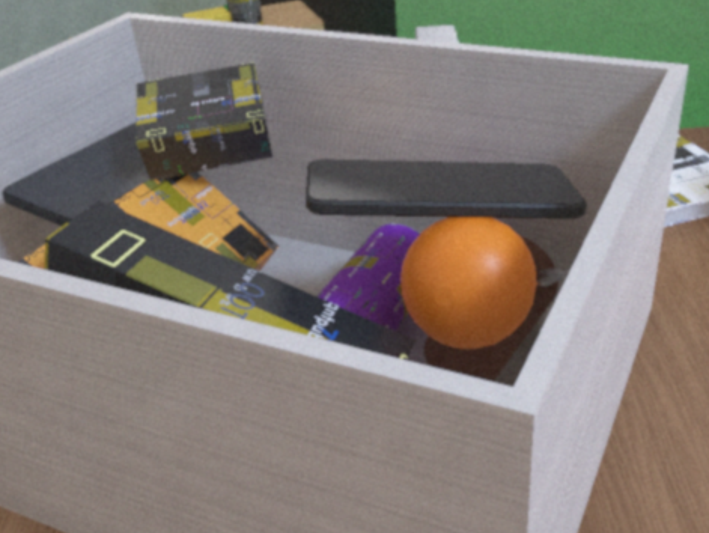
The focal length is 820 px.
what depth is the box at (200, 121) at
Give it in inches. Around 19.8 in.
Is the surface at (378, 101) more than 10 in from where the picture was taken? Yep.
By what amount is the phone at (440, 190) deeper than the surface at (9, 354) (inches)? Around 2.8 in.
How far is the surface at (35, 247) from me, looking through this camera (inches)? Around 22.5 in.
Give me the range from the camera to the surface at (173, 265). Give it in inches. Around 16.2 in.
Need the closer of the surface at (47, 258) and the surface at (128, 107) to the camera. The surface at (47, 258).
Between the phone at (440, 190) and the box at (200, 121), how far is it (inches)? Around 6.5 in.
